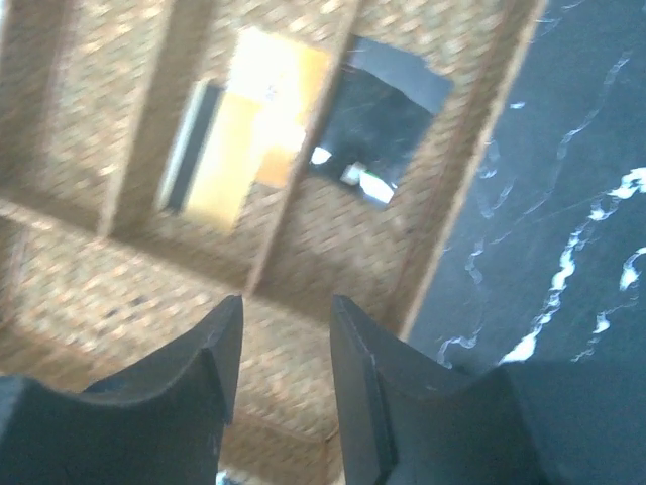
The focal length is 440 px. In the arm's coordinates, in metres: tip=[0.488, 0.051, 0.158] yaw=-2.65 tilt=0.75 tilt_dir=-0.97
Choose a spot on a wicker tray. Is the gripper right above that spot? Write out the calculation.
Wicker tray: pixel (90, 275)
Where the gripper would land: (306, 248)
Gap right in the image ~ -0.149 m
Gap up in the image ~ -0.019 m
Image right, in the arm's axes = (cos(yaw), sin(yaw)) = (cos(-2.65), sin(-2.65)) = (-0.882, -0.472)
Image up, in the arm's axes = (-sin(yaw), cos(yaw)) = (0.472, -0.882)
Move = gap right * image right + gap up * image up = -0.149 * (-0.882, -0.472) + (-0.019) * (0.472, -0.882) = (0.122, 0.087) m
New position = tip + move = (0.488, 0.051) + (0.122, 0.087) = (0.610, 0.138) m
Length of the move = sqrt(0.122**2 + 0.087**2) = 0.150 m
Lined up (within 0.02 m)? 0.150 >= 0.02, so no
